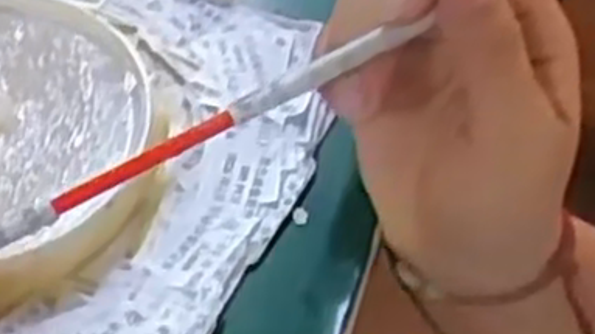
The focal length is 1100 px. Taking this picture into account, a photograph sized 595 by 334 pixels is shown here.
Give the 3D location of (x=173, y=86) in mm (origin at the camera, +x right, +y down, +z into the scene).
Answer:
(-45, -29, 398)

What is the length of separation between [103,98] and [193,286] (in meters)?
0.077

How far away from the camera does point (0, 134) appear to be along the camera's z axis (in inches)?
14.42

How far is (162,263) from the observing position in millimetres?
351

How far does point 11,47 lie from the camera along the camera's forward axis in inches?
15.26

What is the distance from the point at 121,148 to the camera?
0.364m

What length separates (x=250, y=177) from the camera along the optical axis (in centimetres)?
37.4

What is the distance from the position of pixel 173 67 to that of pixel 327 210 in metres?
0.083

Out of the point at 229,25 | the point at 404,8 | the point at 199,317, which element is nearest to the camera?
the point at 404,8

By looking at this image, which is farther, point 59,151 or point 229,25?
point 229,25

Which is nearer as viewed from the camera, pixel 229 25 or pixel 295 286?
pixel 295 286

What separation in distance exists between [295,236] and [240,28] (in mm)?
92

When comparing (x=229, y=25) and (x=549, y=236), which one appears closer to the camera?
(x=549, y=236)

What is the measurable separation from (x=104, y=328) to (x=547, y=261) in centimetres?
13.9

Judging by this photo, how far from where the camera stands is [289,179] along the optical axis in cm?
37.3

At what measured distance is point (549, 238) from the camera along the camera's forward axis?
34.6 centimetres

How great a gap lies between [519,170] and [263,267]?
8.5 cm

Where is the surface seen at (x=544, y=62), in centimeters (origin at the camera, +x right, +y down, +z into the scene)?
(7.0, -3.0, 32.8)

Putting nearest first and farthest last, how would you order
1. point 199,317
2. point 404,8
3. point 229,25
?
point 404,8
point 199,317
point 229,25

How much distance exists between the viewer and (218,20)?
16.29 inches

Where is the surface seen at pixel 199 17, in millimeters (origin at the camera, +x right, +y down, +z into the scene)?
(-37, -56, 415)

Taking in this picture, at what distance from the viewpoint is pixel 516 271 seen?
34.9cm
